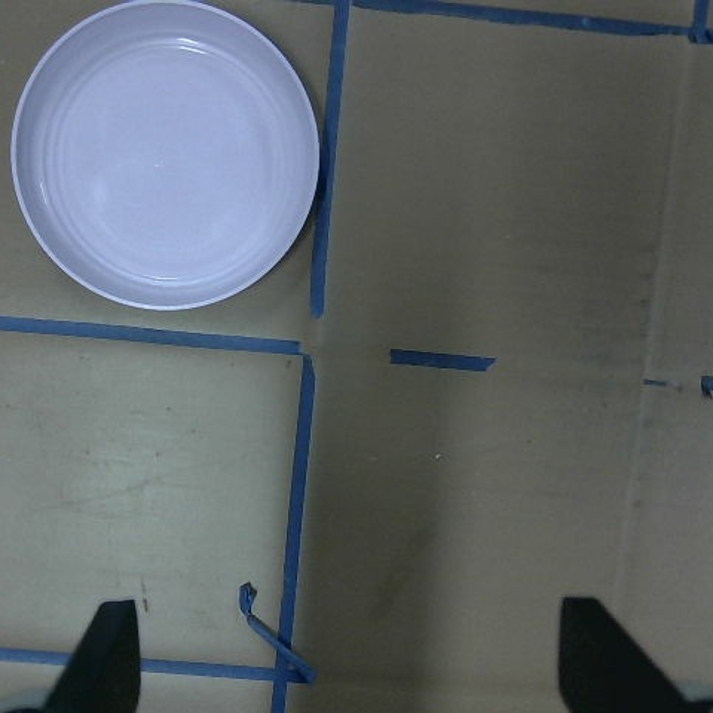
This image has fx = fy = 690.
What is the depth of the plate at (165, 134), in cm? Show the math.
Actual size ≈ 20.0 cm
Edge pixels: (12, 155), (318, 155)
Size in pixels = 318 − 12 = 306 px
Distance from the camera = focal length × actual size ÷ size in pixels = 690 × 20.0 ÷ 306 = 45.1 cm
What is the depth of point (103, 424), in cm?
48.5
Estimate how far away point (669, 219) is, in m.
0.480
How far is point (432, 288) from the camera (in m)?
0.481
